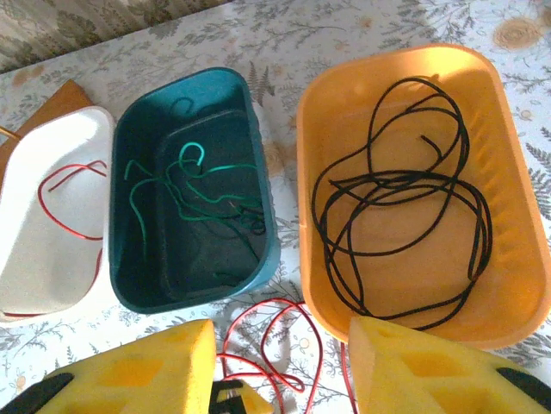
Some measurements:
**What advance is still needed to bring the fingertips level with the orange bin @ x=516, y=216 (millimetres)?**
143 millimetres

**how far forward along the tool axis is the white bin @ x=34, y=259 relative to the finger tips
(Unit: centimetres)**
26.6 centimetres

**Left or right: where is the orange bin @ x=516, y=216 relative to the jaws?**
Right

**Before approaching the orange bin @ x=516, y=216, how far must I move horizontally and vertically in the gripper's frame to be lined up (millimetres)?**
Right: 172 millimetres / down: 35 millimetres

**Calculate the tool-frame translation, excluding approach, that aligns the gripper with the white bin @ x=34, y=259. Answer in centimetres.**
Left: 29.0 centimetres / down: 15.3 centimetres

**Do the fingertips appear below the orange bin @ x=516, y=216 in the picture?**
Yes

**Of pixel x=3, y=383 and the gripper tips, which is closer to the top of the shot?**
The gripper tips

